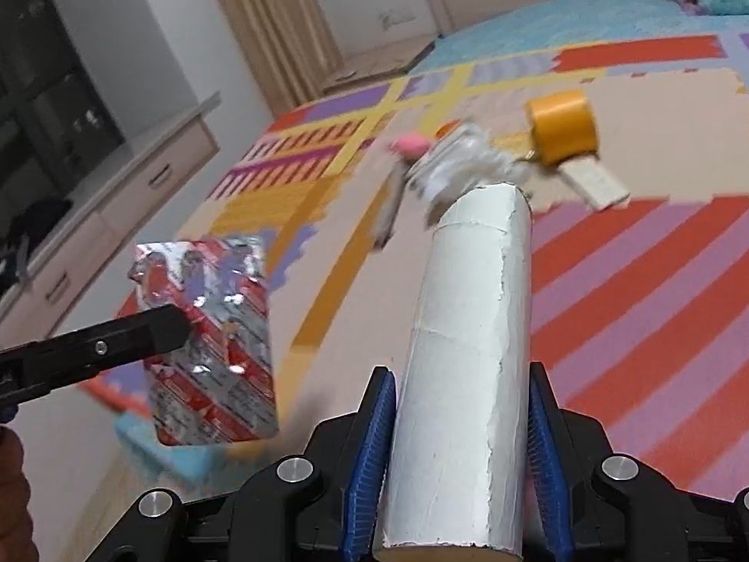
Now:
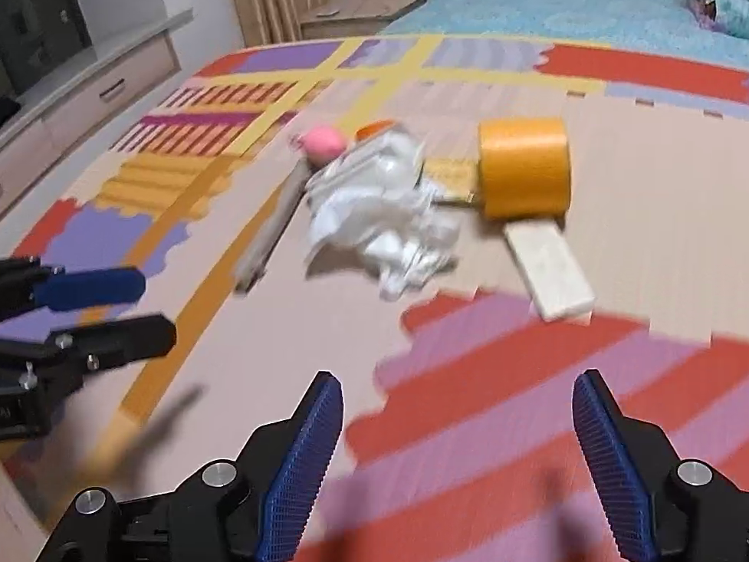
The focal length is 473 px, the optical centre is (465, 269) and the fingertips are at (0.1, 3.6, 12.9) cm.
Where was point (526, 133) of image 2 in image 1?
[563, 101]
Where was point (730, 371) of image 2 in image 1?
[729, 213]
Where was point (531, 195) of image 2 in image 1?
[573, 140]
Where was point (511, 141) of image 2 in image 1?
[551, 107]
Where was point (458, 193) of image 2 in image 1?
[521, 154]
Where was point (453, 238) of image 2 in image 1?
[527, 177]
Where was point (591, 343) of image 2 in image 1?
[632, 217]
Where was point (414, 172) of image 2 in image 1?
[487, 145]
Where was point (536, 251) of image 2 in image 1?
[583, 174]
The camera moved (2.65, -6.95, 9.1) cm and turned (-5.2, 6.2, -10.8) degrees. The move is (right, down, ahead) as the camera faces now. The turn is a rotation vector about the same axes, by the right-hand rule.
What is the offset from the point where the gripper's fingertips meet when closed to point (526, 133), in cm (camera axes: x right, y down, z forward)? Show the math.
Same point in image 1: (563, 101)
Lens distortion: too large to triangulate
Depth by eye ≈ 20.8 cm
Right of the camera ≈ 2.8 cm
Down from the camera ≈ -6.2 cm
Offset = (right, down, depth) − fingertips = (2.8, -6.2, 20.8) − (0.1, 3.6, 12.9) = (2.7, -9.8, 7.9) cm
Would closing now pinch that exact spot? no
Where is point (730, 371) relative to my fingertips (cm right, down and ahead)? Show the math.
Same point in image 1: (729, 213)
Lens distortion: too large to triangulate
Depth by eye ≈ 16.6 cm
Right of the camera ≈ 10.7 cm
Down from the camera ≈ 4.1 cm
Offset = (right, down, depth) − fingertips = (10.7, 4.1, 16.6) − (0.1, 3.6, 12.9) = (10.6, 0.5, 3.7) cm
Would closing now pinch that exact spot? no
